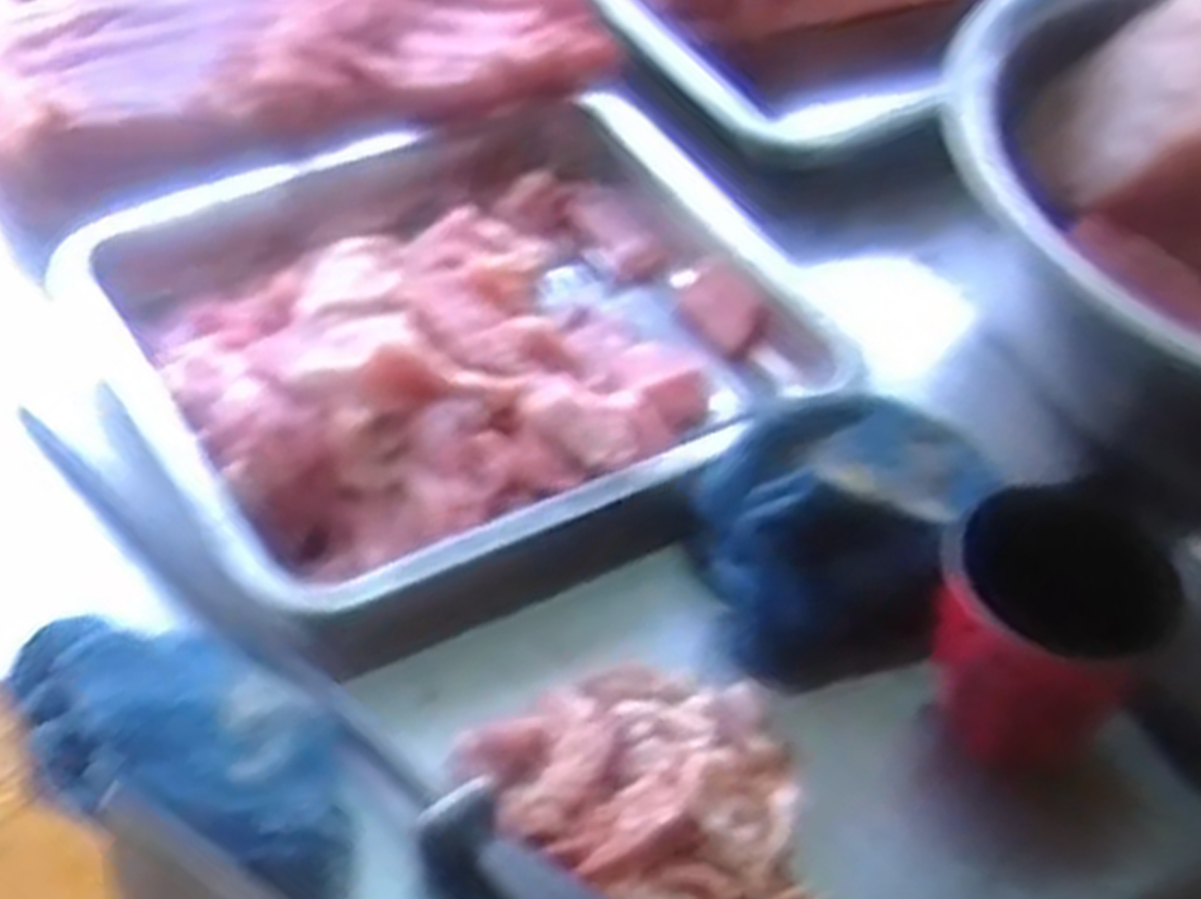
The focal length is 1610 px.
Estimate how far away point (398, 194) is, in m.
0.73
